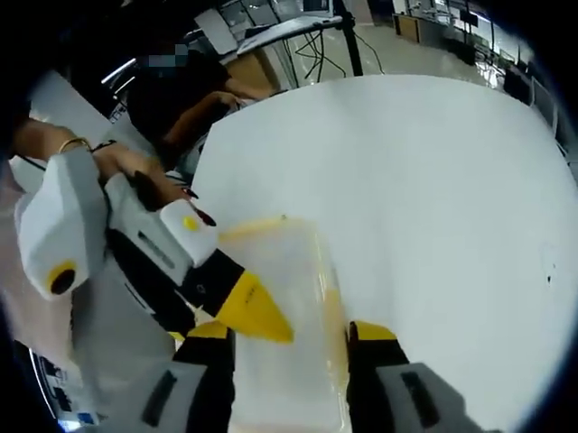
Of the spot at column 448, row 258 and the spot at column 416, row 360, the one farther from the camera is the spot at column 448, row 258.
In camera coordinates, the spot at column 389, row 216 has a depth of 18.9 centimeters.
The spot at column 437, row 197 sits 17.5 centimeters from the camera.
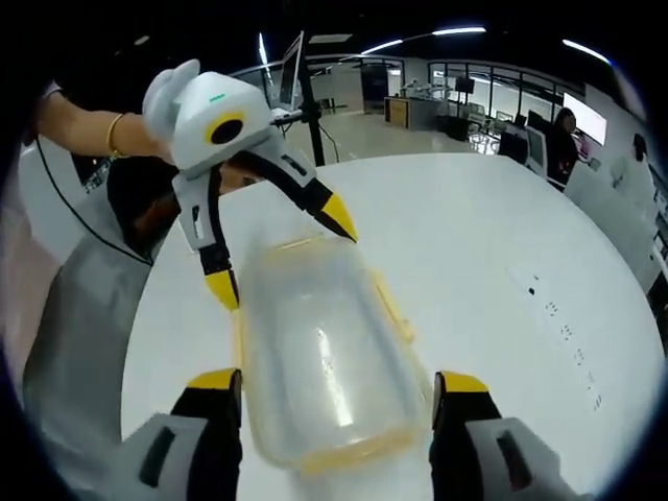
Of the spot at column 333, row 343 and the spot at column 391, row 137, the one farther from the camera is the spot at column 391, row 137.
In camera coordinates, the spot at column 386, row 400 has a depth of 14.2 centimeters.
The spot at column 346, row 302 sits 21.2 centimeters from the camera.
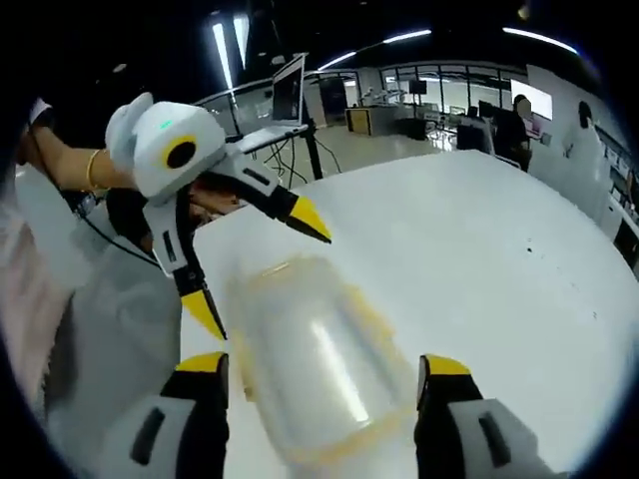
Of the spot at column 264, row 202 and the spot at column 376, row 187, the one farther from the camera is the spot at column 376, row 187.
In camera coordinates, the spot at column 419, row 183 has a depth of 47.8 centimeters.
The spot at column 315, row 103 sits 489.9 centimeters from the camera.
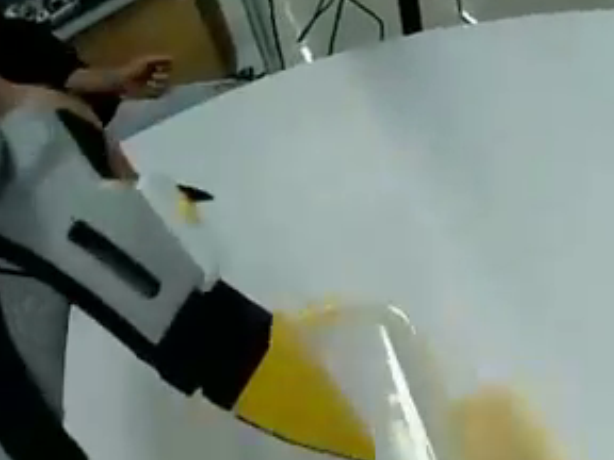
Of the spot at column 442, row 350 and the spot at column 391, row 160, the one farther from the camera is the spot at column 391, row 160.
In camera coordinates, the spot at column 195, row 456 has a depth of 22.8 centimeters.
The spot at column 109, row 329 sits 10.7 centimeters from the camera.
